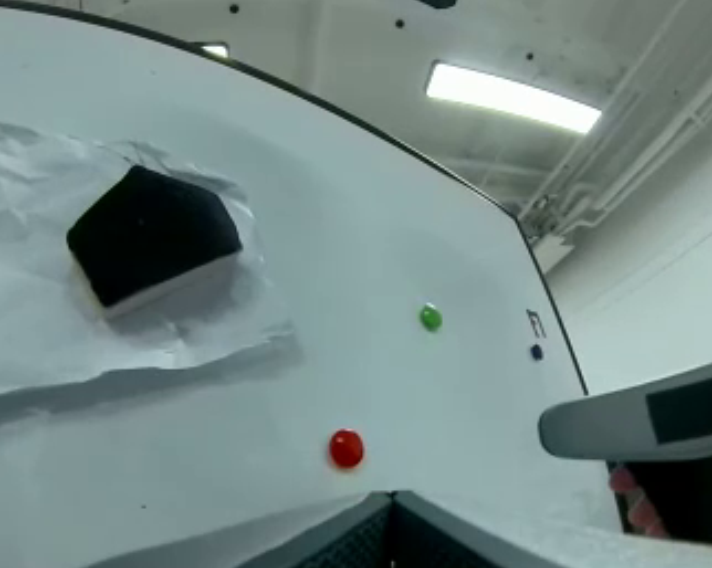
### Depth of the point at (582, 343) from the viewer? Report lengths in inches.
126.8

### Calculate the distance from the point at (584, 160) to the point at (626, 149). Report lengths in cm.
48.1

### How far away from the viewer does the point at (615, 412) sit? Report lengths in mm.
101

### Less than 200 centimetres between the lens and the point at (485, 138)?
No

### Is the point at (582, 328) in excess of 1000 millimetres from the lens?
Yes

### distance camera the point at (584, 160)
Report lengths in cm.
260.0

